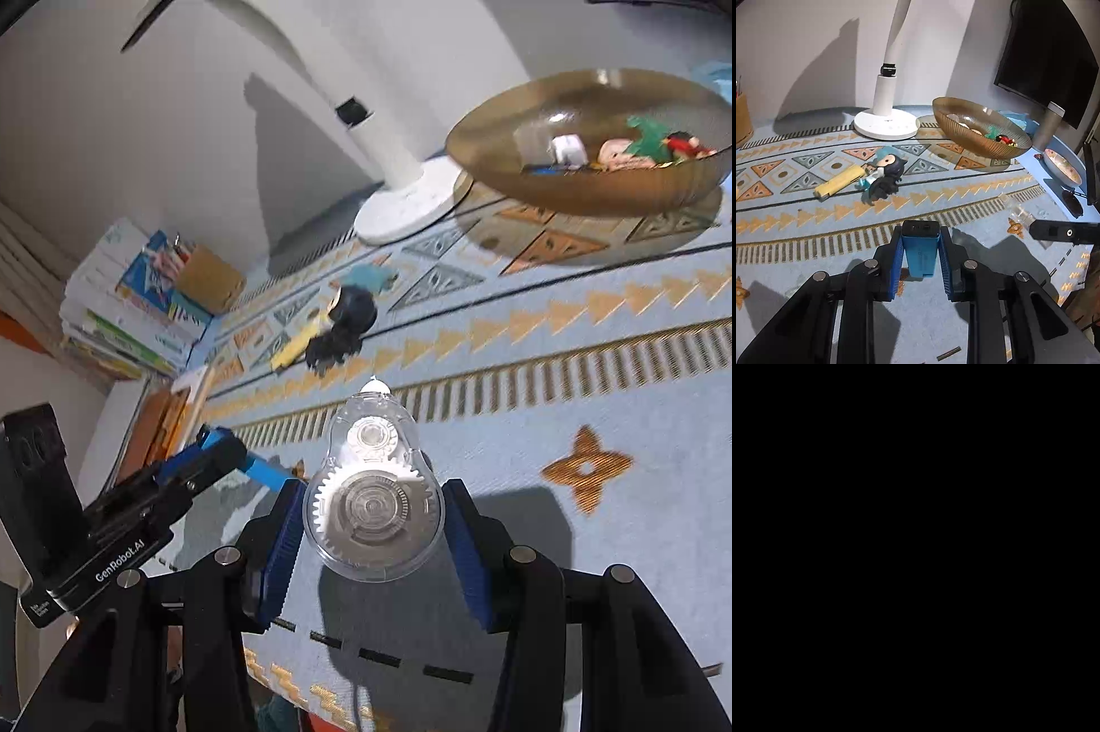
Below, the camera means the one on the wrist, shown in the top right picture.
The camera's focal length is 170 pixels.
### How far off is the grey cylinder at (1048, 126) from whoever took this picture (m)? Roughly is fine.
0.47

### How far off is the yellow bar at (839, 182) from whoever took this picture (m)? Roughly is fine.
0.22

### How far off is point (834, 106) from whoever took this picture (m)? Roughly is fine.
0.40

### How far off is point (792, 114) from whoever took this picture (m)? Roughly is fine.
0.35

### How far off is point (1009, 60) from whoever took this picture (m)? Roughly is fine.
0.35

